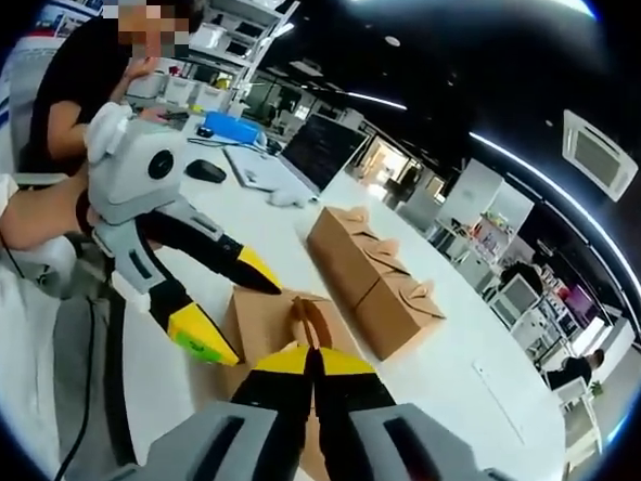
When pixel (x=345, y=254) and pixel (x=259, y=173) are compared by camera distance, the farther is pixel (x=259, y=173).
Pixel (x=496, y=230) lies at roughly 296.2 cm from the camera.
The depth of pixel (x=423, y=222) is 299.1 cm.
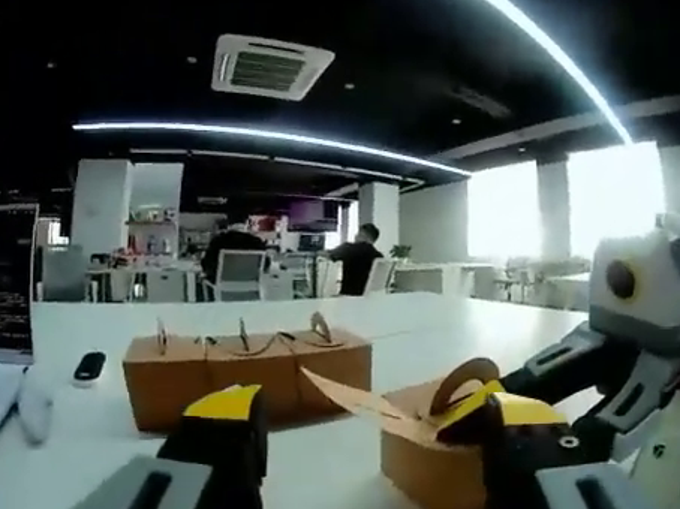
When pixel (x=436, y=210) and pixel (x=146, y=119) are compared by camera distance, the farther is pixel (x=436, y=210).
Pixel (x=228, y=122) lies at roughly 364.9 cm from the camera.
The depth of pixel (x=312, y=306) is 110.0 cm.
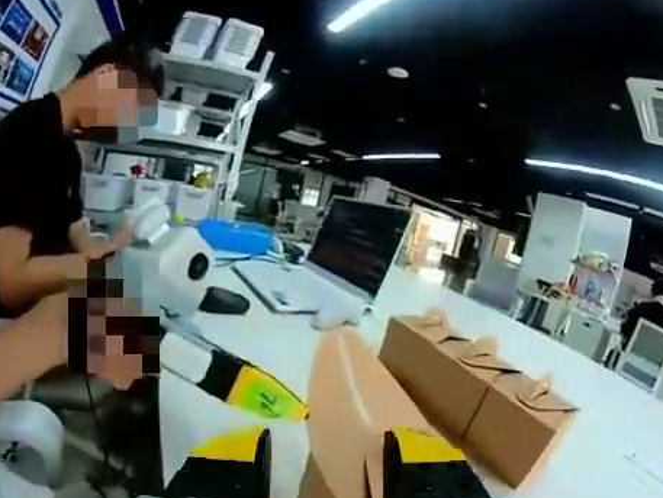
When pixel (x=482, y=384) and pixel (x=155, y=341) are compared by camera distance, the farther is pixel (x=482, y=384).
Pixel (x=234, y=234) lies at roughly 105.1 cm from the camera.
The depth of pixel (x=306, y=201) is 598.4 cm.
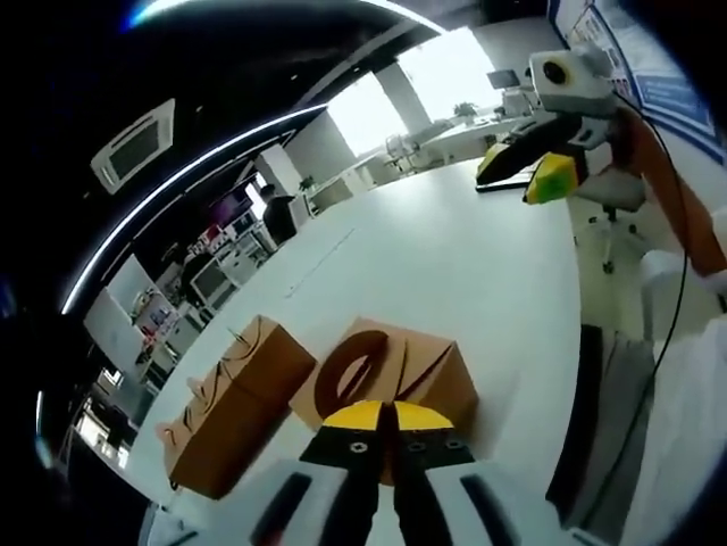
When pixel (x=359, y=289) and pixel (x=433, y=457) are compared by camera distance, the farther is pixel (x=359, y=289).
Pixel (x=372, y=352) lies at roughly 15.3 cm from the camera.
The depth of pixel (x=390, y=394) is 12.7 cm.
